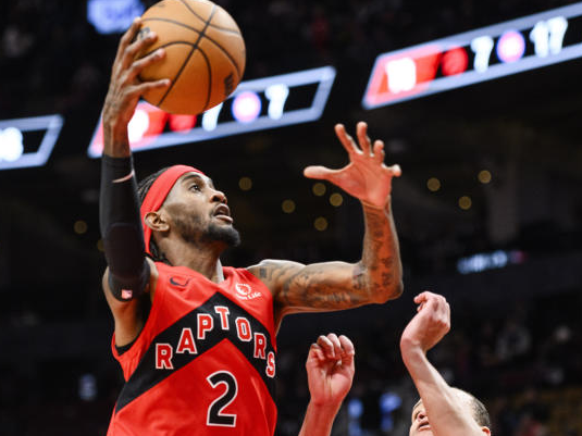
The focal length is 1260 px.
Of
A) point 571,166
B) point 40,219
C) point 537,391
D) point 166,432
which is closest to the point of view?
point 166,432

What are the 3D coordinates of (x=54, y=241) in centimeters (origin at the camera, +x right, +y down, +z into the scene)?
(-660, 67, 3493)

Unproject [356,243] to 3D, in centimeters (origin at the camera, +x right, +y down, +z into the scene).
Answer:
(150, 58, 2896)

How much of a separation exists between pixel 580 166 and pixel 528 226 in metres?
3.37

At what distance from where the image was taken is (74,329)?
2952 centimetres

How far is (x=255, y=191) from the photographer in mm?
31938

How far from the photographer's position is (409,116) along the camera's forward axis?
24.8m

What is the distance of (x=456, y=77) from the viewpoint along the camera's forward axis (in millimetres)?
22132

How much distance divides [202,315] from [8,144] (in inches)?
855

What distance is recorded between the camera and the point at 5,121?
26.0 metres

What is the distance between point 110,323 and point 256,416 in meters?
24.9

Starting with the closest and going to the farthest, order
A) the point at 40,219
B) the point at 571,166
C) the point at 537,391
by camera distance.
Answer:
the point at 537,391 → the point at 571,166 → the point at 40,219

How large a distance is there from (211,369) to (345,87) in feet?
60.9

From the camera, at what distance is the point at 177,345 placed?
16.3ft

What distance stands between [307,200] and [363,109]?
10065mm

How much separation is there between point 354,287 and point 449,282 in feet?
67.5

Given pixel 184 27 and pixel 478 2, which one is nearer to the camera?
pixel 184 27

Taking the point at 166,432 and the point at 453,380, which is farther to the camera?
the point at 453,380

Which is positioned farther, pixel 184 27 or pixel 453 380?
pixel 453 380

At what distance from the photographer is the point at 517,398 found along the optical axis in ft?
68.1

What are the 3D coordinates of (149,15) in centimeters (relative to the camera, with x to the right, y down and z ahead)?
(-58, -83, 519)

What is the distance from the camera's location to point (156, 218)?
17.6ft

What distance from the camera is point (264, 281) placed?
549cm
